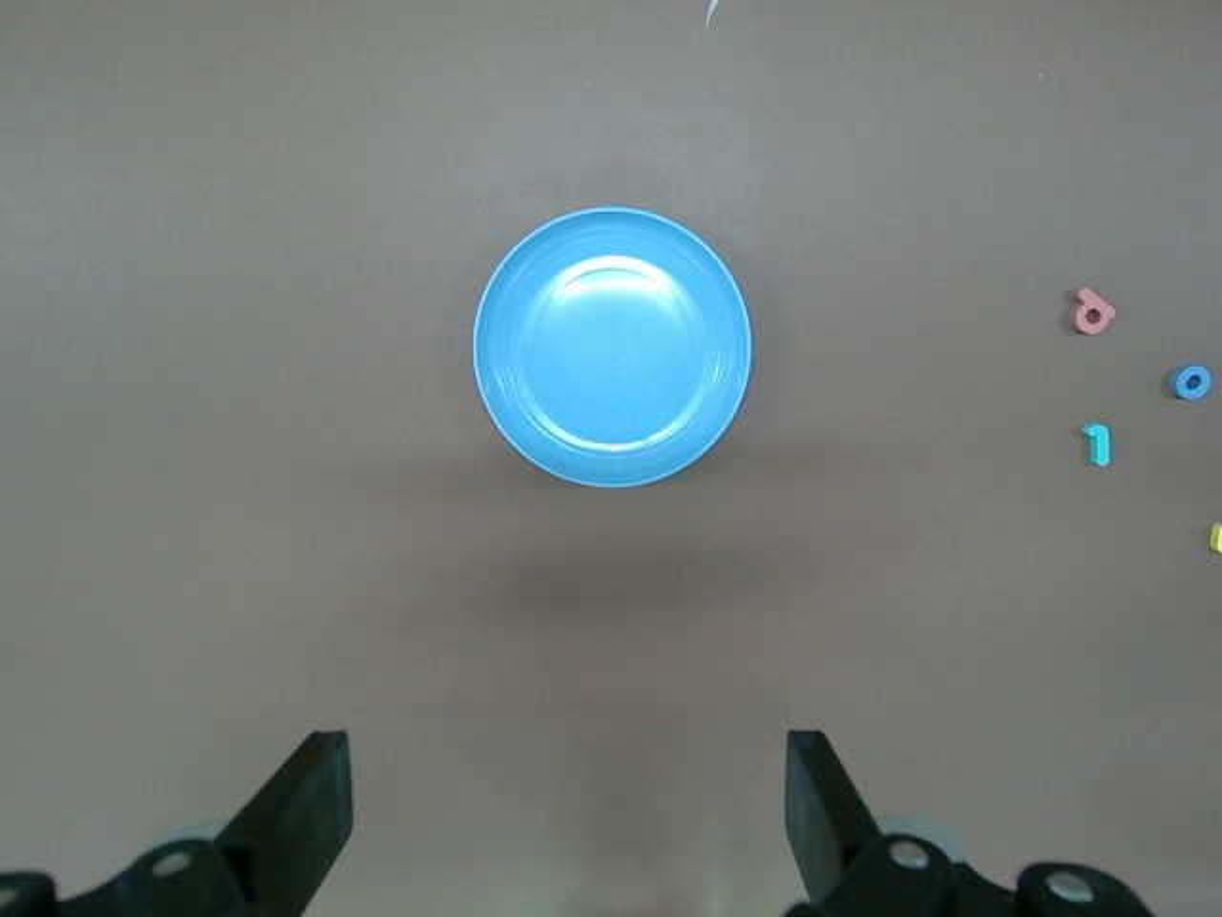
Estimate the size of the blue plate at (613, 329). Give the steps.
Actual size ≈ 19.6 cm
Opposite edges: (611, 209), (611, 486)
Apparent size = 486 - 209 = 277 px
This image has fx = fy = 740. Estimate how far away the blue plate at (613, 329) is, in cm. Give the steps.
Depth = focal length × actual size / apparent size = 740 × 19.6 / 277 = 52.4 cm
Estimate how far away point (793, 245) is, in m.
0.530
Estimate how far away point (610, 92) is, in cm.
50.9
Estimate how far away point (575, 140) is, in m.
0.516
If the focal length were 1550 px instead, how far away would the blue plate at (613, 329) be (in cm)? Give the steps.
Depth = focal length × actual size / apparent size = 1550 × 19.6 / 277 = 109.7 cm
